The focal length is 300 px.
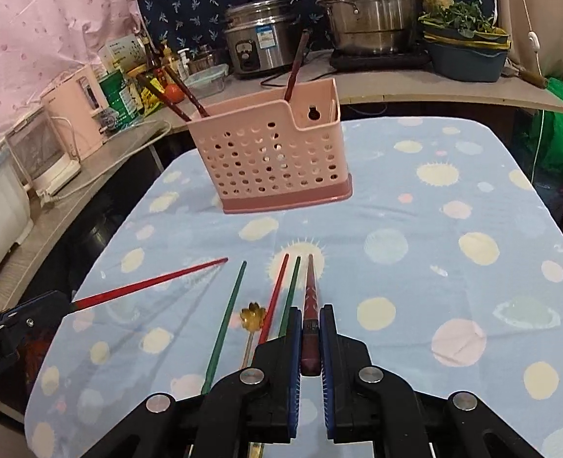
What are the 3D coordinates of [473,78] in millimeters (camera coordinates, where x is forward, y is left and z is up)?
(574, -465, 385)

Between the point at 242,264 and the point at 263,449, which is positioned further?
the point at 242,264

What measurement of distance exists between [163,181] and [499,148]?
25.29 inches

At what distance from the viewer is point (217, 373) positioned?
254 mm

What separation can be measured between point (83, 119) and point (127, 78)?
363 mm

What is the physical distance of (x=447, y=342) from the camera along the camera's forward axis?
212mm

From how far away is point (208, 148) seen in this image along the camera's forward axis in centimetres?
37.2

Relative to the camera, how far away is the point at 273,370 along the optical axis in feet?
0.263

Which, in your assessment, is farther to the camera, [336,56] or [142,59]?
[142,59]

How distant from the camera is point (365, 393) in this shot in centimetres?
6.7

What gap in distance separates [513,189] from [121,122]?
1037 millimetres

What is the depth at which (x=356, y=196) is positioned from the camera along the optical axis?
1.260 ft

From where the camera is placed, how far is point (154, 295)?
0.353 meters

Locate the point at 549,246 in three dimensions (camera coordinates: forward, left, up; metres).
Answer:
(0.241, -0.298, -0.016)

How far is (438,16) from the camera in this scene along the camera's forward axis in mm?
534

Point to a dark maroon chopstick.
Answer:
(310,288)

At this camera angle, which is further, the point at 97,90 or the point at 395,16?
the point at 97,90

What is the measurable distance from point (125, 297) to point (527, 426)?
46.0 cm
